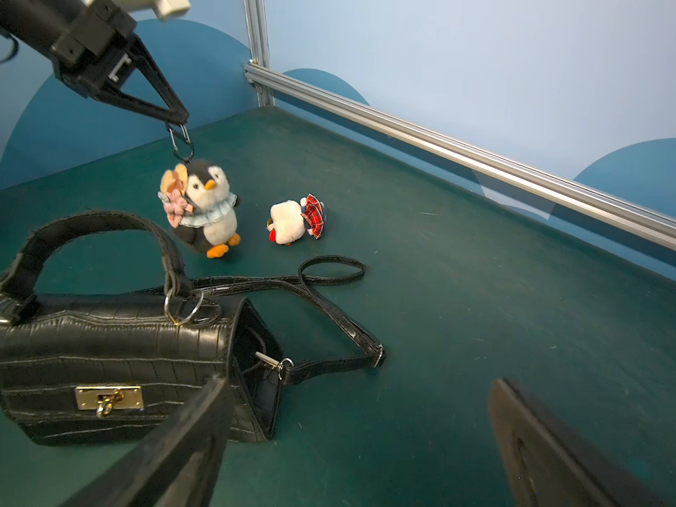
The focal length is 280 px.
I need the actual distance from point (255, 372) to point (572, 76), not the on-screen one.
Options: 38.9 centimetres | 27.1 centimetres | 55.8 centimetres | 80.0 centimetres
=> 55.8 centimetres
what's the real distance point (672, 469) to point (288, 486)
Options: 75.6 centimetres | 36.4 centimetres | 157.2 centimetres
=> 36.4 centimetres
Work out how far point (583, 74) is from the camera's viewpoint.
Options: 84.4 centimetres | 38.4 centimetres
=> 38.4 centimetres
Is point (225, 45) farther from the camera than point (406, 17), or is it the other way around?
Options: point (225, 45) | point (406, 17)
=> point (225, 45)
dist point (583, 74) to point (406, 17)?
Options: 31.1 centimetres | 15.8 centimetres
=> 31.1 centimetres
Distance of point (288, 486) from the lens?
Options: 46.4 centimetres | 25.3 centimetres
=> 25.3 centimetres
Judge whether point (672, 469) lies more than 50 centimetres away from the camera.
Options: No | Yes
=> No
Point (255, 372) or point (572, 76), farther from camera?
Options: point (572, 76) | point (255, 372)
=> point (572, 76)
